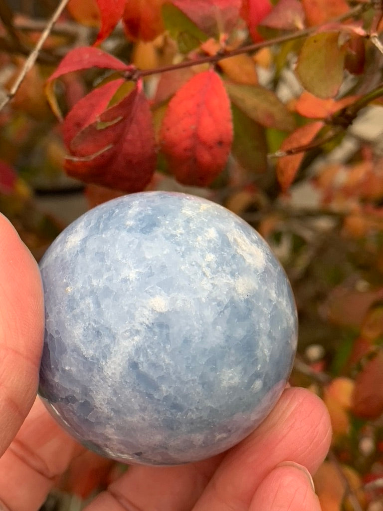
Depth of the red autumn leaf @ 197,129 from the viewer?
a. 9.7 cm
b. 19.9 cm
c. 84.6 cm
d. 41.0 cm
b. 19.9 cm
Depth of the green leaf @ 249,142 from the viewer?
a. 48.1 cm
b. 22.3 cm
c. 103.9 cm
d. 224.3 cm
b. 22.3 cm
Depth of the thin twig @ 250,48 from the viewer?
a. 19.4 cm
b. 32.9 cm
a. 19.4 cm
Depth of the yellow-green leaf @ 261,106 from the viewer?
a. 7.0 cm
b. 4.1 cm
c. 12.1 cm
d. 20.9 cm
d. 20.9 cm
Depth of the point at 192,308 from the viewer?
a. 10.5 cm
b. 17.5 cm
b. 17.5 cm
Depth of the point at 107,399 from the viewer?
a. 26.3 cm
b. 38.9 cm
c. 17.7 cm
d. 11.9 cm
c. 17.7 cm
